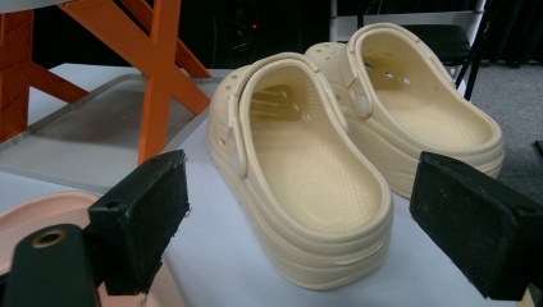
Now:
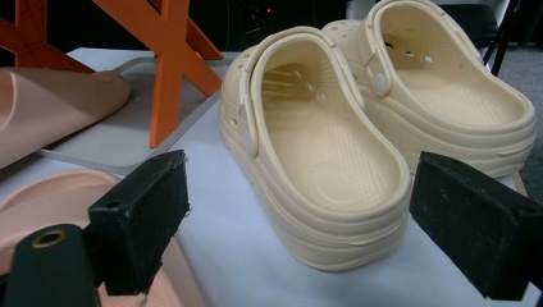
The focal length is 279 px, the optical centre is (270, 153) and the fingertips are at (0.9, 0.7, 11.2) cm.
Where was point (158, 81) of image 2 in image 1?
[147, 101]
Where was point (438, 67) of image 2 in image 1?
[416, 88]
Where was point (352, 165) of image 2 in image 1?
[337, 185]
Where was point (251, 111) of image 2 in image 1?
[240, 134]
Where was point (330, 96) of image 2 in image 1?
[315, 117]
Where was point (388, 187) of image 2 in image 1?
[371, 207]
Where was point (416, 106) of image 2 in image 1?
[396, 128]
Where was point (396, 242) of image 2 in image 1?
[381, 259]
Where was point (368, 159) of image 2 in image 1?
[352, 179]
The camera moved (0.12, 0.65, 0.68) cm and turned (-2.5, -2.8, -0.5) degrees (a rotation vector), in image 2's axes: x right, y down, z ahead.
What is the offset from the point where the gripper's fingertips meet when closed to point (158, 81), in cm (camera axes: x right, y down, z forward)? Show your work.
Match in image 1: (147, 101)
Lens distortion: small
Without the rotation = (147, 101) rotated by (2.5, 2.8, 0.5) degrees = (162, 88)
Disparity in y = 88 - 81 = 7 px, too small to triangulate
Depth ~ 26.9 cm
Right of the camera = (x - centre x) * depth / focal length = (158 - 270) * 26.9 / 279 = -10.8 cm
Down from the camera = (y - centre y) * depth / focal length = (81 - 153) * 26.9 / 279 = -6.9 cm
From the fingertips = (right, down, depth) - fingertips = (-10.8, -6.9, 26.9) - (0.9, 0.7, 11.2) = (-11.7, -7.6, 15.7) cm
Would closing now pinch that exact spot? no
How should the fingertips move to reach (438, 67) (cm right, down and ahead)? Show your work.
Match in image 1: (416, 88)
Lens distortion: small
Without the rotation = (416, 88) rotated by (2.5, 2.8, 0.5) degrees = (436, 74)
Disparity in y = 74 - 67 = 7 px, too small to triangulate
Depth ~ 27.3 cm
Right of the camera ~ 16.6 cm
Down from the camera ~ -8.5 cm
From the fingertips = (right, down, depth) - fingertips = (16.6, -8.5, 27.3) - (0.9, 0.7, 11.2) = (15.7, -9.2, 16.1) cm
Would closing now pinch that exact spot? no
